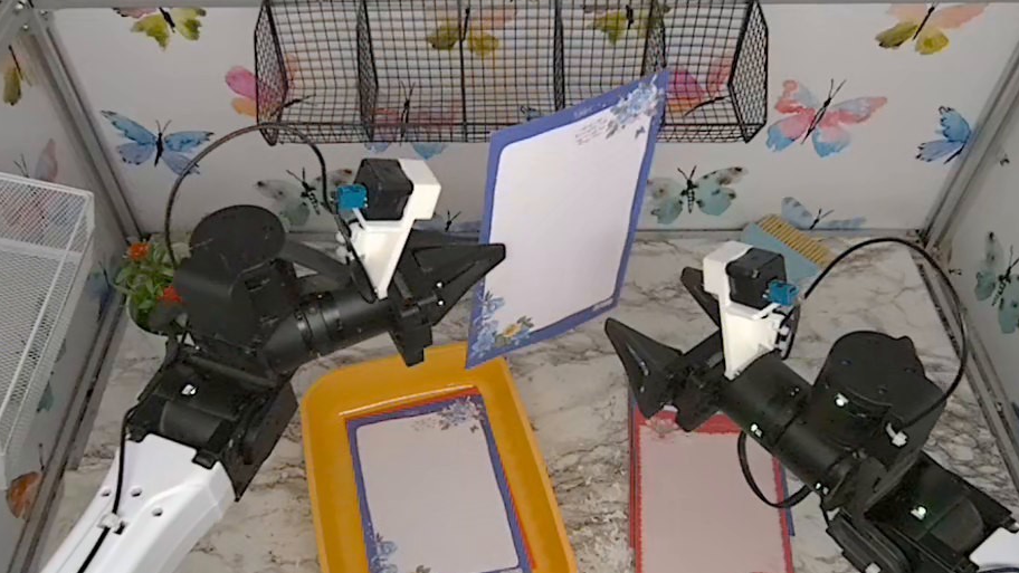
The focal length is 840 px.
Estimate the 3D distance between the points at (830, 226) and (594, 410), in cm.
51.0
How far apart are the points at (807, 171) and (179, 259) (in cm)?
94.7
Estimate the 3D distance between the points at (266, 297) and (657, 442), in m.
0.622
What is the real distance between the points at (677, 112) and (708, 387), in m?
0.629
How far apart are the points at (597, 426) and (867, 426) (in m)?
0.531
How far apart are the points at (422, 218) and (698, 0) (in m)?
0.568
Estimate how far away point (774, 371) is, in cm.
60.3
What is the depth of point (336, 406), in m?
1.045
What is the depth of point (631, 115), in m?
0.632
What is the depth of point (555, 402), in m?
1.056
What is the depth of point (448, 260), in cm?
59.5
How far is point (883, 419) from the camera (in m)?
0.503
